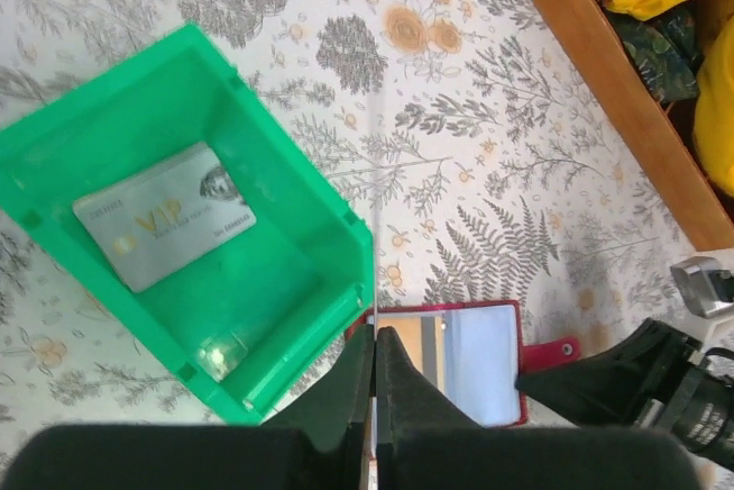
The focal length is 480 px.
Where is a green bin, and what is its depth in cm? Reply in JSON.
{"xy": [271, 295], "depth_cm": 31.3}
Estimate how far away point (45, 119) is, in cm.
19.9
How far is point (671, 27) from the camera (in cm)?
44.7
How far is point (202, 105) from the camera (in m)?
0.263
